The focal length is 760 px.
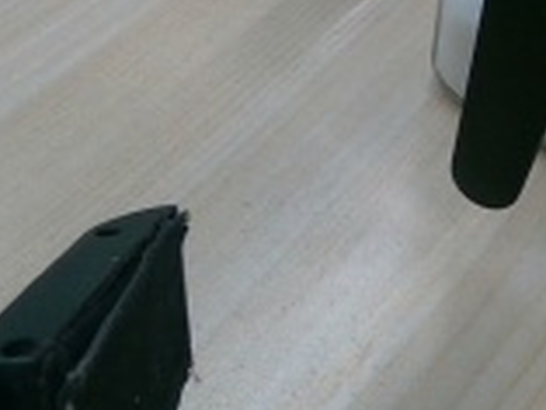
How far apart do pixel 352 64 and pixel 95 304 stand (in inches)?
5.46

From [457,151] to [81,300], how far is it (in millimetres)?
92

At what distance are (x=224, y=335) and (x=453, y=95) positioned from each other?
87 millimetres

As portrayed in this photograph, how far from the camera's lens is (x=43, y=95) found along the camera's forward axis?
0.203 meters

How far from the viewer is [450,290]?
0.162 m

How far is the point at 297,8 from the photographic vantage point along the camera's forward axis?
0.714 ft

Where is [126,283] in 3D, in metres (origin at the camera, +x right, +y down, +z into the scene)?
(-0.015, 0.008, 0.085)

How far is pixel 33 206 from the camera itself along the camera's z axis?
0.183 metres

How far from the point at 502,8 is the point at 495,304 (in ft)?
0.219

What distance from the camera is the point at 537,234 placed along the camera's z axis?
0.552ft

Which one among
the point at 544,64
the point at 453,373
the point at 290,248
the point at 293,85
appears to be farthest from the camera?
the point at 293,85

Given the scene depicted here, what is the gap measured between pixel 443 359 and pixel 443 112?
69 millimetres

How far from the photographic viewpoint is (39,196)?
0.607 feet

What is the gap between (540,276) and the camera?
0.162 metres

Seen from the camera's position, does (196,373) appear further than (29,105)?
No

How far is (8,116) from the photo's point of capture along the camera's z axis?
200 millimetres

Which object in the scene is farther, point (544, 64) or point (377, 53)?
point (377, 53)

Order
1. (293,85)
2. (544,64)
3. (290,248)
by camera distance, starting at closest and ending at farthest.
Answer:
(544,64) < (290,248) < (293,85)

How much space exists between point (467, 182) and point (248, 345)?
0.056m

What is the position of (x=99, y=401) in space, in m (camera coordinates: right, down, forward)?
(-0.016, 0.019, 0.076)

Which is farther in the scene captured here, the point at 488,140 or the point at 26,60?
the point at 26,60

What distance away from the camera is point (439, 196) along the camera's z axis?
0.176m

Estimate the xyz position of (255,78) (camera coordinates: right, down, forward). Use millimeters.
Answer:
(-4, -34, 203)
